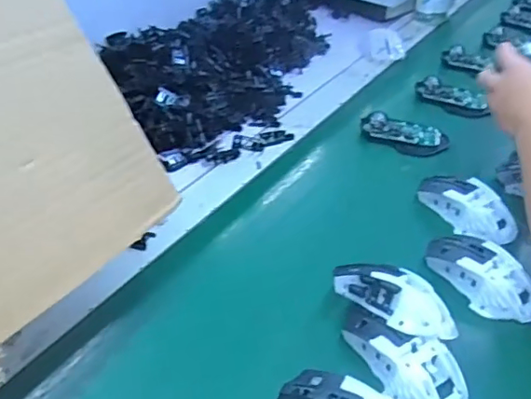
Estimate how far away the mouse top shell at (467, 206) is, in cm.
61.9
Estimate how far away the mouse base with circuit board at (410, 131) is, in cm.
74.8
